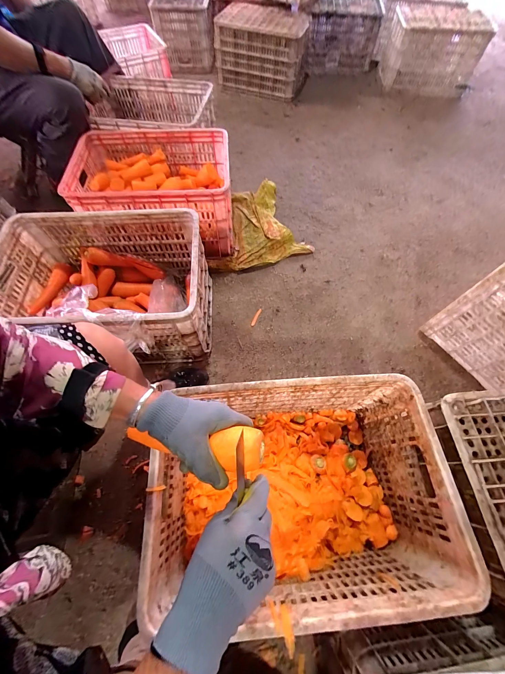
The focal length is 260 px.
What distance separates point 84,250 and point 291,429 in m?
0.777

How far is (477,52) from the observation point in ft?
4.610

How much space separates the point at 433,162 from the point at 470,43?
75.9 cm

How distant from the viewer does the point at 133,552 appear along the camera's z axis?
61.1cm

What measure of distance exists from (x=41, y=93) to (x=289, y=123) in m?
1.167

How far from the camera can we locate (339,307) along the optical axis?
35.95 inches

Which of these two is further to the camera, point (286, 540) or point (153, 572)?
point (286, 540)

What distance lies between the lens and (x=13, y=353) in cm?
27.7

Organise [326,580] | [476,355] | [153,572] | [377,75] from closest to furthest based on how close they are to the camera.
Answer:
[153,572] < [326,580] < [476,355] < [377,75]

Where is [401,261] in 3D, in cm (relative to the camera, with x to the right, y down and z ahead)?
(57.9, -29.5, 100.3)

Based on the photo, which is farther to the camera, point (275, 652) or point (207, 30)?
point (207, 30)

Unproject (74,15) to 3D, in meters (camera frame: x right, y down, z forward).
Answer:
(-0.628, -1.134, 0.911)

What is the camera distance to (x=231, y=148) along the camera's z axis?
126.5cm

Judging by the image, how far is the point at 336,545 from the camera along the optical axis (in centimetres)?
56.8

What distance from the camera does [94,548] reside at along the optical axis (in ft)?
2.005

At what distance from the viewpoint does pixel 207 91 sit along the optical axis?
1.009 metres

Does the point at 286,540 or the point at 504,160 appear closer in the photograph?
the point at 286,540

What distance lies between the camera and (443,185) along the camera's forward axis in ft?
3.851

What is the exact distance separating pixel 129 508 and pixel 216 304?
0.629 m

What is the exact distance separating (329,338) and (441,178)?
1015mm

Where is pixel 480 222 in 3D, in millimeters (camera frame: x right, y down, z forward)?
(946, -473, 1070)

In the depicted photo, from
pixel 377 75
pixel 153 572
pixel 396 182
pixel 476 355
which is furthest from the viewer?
pixel 377 75

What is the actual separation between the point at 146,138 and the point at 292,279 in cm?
71.0
